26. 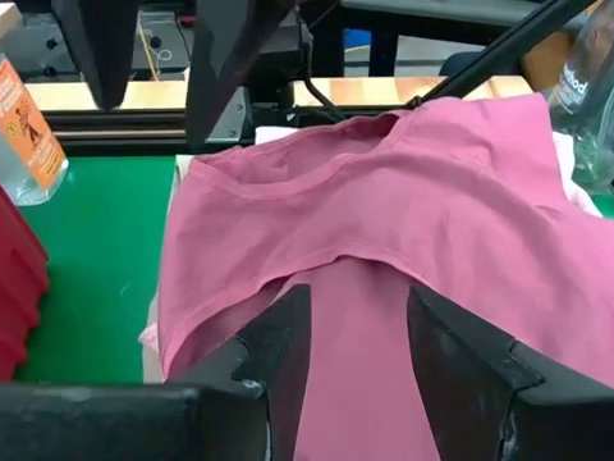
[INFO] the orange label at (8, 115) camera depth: 15.2 inches
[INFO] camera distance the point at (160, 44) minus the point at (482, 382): 92.9 inches
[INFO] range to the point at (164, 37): 94.8 inches
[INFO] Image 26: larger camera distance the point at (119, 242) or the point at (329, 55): the point at (329, 55)
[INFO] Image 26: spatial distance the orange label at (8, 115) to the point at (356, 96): 15.6 inches
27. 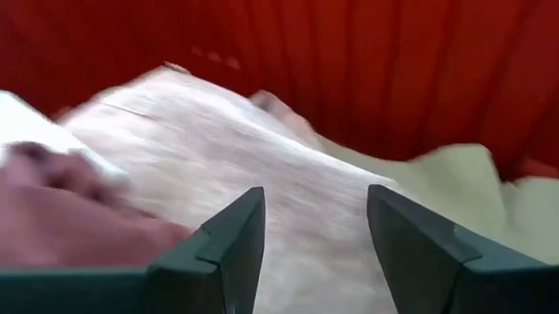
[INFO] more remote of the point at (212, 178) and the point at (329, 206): the point at (212, 178)
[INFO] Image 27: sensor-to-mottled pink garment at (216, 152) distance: 6.4 inches
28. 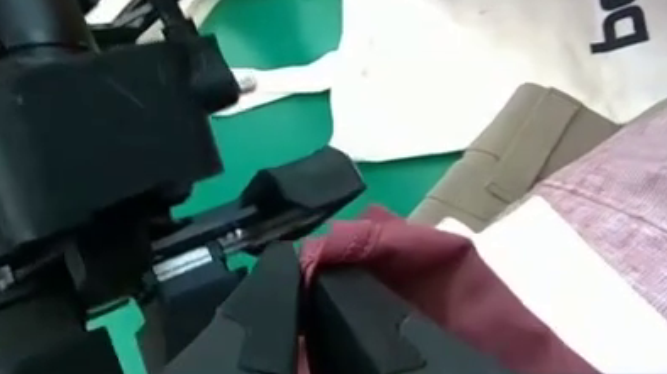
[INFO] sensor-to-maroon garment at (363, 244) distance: 3.8 inches
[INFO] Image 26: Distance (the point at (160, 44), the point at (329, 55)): 81.9 inches
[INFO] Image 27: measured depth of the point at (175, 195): 6.1 inches
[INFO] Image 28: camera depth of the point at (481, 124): 13.3 inches
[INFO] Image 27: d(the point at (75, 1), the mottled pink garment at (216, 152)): 10.1 inches
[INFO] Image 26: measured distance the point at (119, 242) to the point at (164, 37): 94.2 inches
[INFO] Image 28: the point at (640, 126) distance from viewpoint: 7.7 inches
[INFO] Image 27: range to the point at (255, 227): 3.4 inches
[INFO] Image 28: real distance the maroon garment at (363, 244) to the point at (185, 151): 2.2 inches
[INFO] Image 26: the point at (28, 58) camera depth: 88.8 inches
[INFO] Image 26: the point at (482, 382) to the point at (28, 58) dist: 112.2 inches
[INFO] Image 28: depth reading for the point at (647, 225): 6.6 inches
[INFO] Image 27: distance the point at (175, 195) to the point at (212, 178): 0.8 inches
